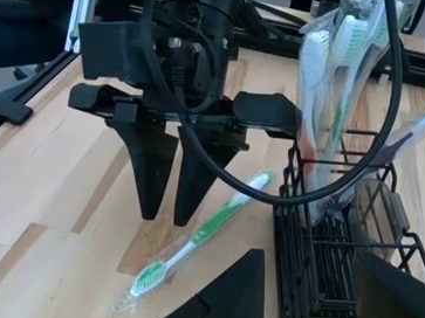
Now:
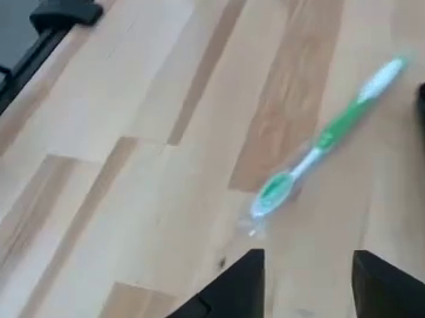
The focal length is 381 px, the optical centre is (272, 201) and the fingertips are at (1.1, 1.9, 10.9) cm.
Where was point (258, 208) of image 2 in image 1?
[135, 289]
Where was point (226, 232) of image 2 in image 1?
[108, 307]
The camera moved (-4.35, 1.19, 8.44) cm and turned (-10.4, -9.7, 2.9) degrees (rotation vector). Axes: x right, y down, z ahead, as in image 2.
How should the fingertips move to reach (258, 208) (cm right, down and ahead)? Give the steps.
In image 1: (135, 289)
Lens distortion: small
Without the rotation = (135, 289) rotated by (10.4, 9.7, -2.9) degrees = (209, 221)
Parallax in x = 209 - 258 = -49 px
Pixels from centre = 209 - 272 = -63 px
Depth = (focal length * move right - pixels from centre * move ahead) / parallax = (381 * (-4.35) - (-63) * 8.44) / (-49) = (-1657.35 - (-531.72)) / (-49) = -1125.63 / (-49) = 23.0 cm
Right of the camera = (x - centre x) * depth / focal length = (258 - 272) * 23.0 / 381 = -0.8 cm
Down from the camera = (y - centre y) * depth / focal length = (208 - 201) * 23.0 / 381 = 0.4 cm
Offset = (right, down, depth) - fingertips = (-0.8, 0.4, 23.0) - (1.1, 1.9, 10.9) = (-1.9, -1.5, 12.1) cm
Between the fingers? no
